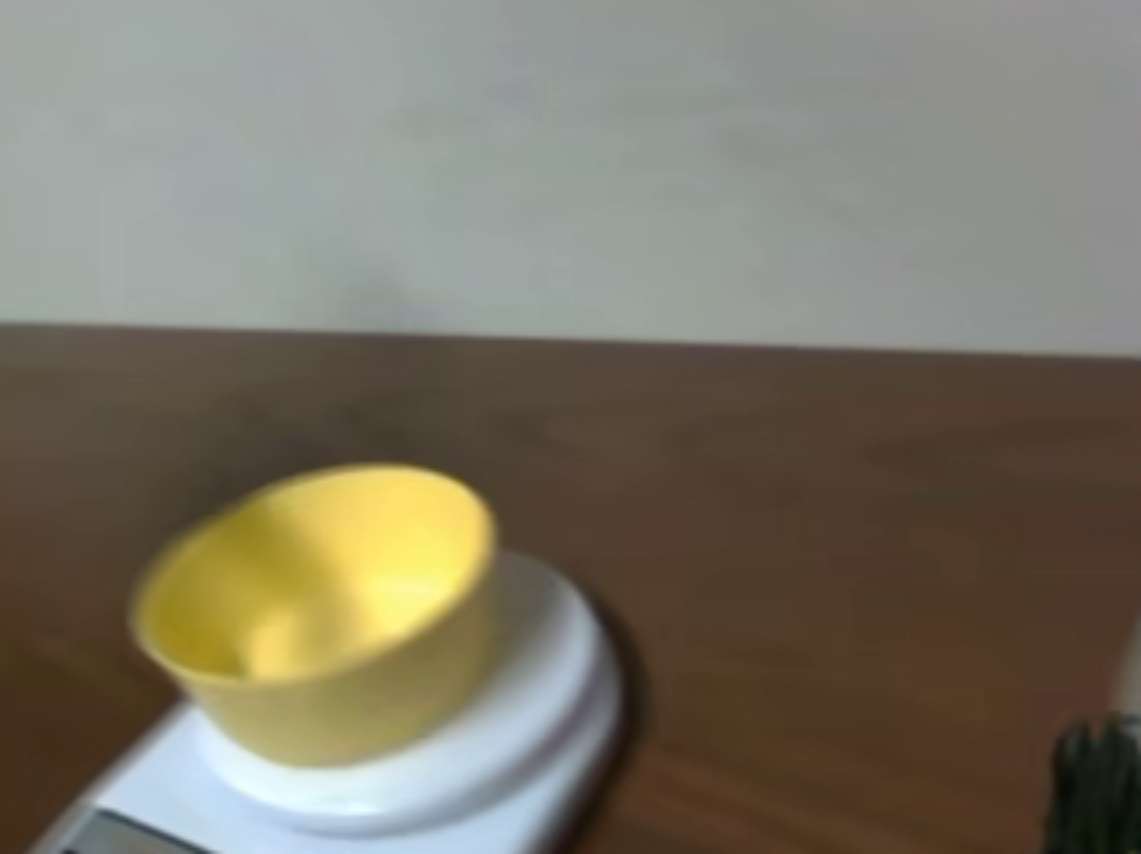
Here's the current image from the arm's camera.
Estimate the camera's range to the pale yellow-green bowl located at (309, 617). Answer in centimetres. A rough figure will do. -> Roughly 41 cm from the viewpoint.
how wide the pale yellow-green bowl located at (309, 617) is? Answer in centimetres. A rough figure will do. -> Maybe 12 cm.
